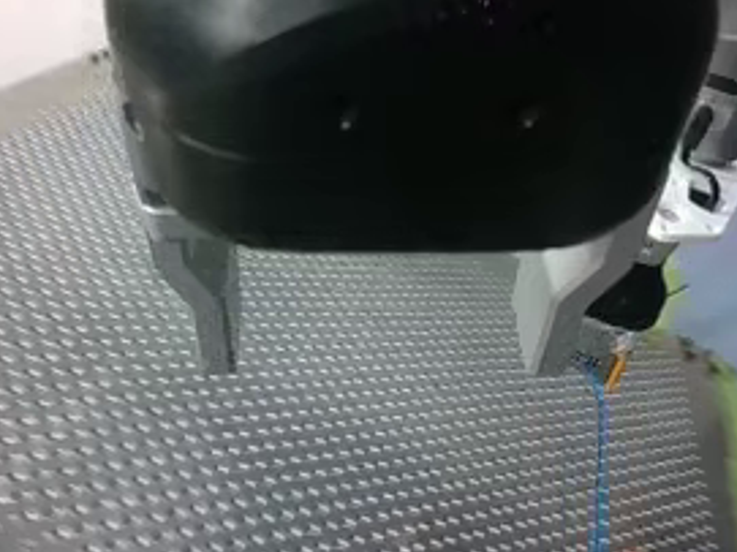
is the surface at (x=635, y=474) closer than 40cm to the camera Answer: no
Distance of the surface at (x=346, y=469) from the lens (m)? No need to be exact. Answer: approximately 0.59m
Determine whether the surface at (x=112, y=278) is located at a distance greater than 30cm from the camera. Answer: yes
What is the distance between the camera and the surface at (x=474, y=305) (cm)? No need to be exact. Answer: approximately 87cm
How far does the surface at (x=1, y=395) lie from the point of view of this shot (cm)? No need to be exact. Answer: approximately 51cm
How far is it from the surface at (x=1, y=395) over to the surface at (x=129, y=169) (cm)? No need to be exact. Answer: approximately 34cm
